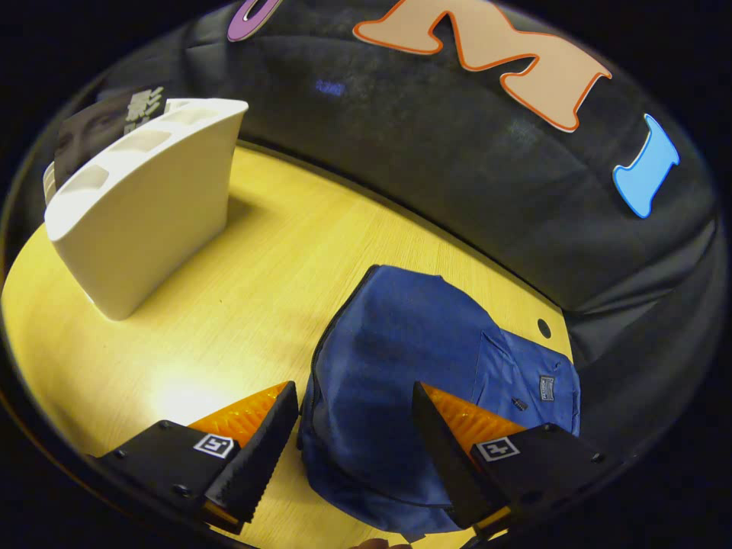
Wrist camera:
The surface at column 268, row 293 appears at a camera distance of 0.240 meters.
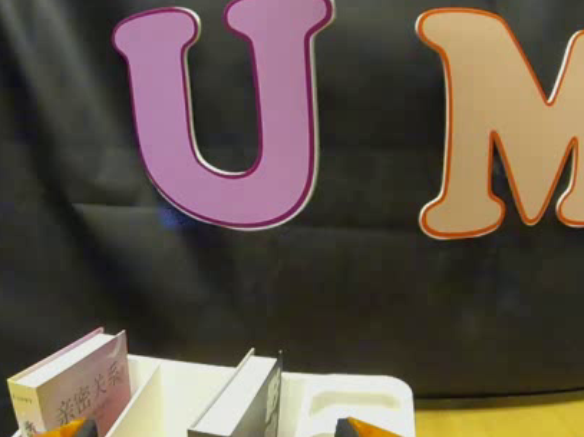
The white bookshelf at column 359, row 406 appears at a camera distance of 0.424 meters.
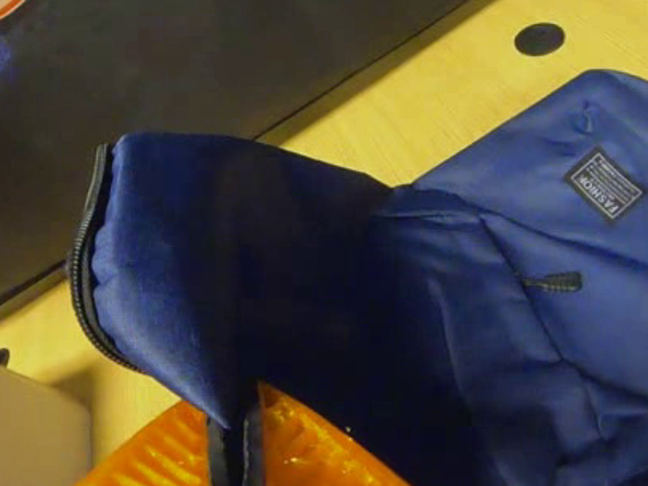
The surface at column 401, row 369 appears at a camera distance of 0.294 meters.
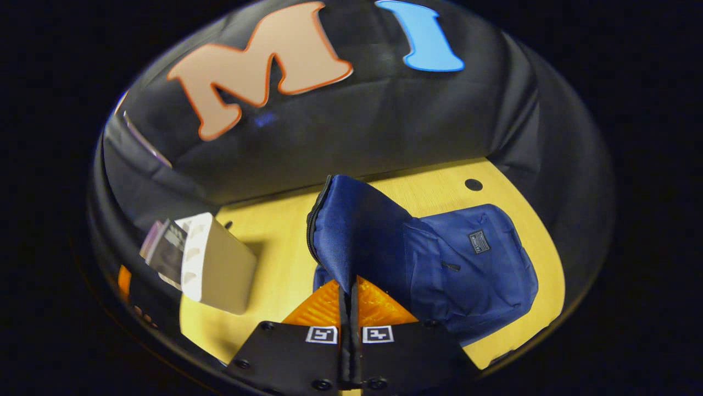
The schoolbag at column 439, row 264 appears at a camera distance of 0.246 meters.
